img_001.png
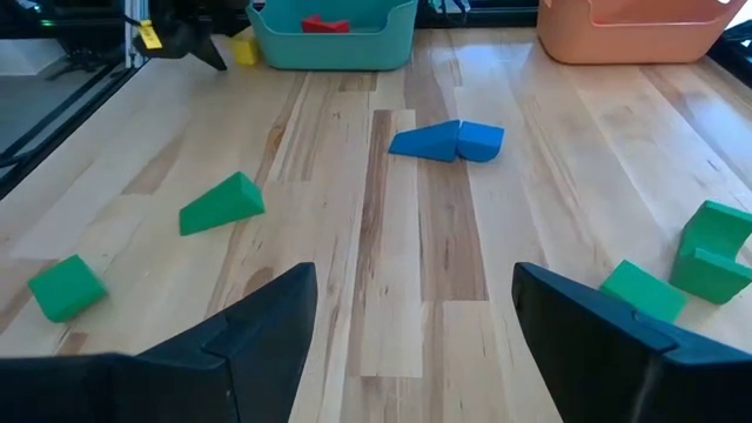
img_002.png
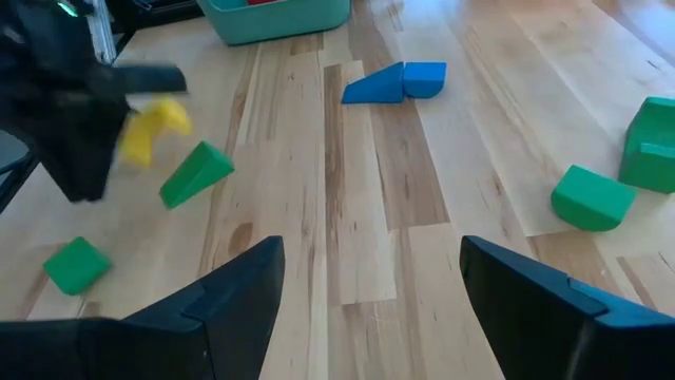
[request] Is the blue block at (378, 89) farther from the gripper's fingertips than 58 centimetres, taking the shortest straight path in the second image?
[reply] Nope
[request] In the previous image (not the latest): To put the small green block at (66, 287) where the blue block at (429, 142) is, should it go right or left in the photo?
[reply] Right
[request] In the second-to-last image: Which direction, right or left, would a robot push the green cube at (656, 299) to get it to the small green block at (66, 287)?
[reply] Left
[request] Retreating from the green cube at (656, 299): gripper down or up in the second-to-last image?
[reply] Up
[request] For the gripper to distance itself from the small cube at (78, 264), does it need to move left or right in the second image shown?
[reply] Right
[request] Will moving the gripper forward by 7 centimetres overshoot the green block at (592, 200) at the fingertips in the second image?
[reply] Nope
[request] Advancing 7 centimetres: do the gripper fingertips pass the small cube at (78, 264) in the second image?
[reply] Nope
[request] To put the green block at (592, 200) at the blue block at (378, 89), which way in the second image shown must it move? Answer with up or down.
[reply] Up
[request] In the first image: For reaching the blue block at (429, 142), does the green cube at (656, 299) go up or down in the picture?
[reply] Up
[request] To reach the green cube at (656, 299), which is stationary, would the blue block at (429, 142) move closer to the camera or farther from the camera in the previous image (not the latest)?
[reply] Closer
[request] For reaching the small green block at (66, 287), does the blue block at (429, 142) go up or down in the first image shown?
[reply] Down
